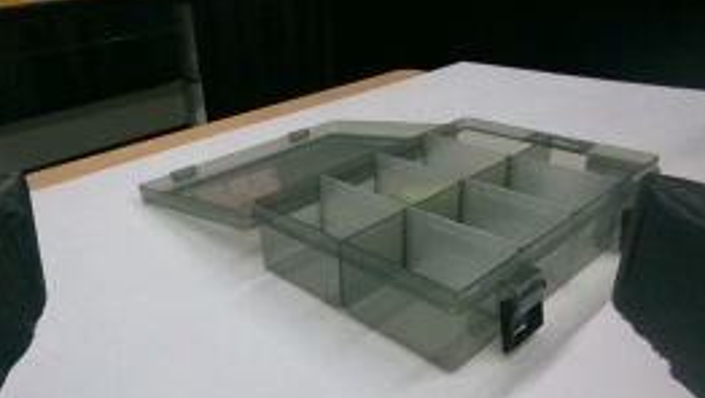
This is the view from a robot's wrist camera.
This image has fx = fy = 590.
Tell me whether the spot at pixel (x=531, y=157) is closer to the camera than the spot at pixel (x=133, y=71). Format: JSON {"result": true}
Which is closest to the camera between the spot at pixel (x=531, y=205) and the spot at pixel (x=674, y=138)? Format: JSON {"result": "spot at pixel (x=531, y=205)"}
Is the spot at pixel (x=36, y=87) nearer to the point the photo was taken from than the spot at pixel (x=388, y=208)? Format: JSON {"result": false}
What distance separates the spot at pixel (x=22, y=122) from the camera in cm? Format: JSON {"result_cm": 160.1}
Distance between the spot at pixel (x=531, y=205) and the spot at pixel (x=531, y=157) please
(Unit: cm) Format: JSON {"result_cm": 7.6}
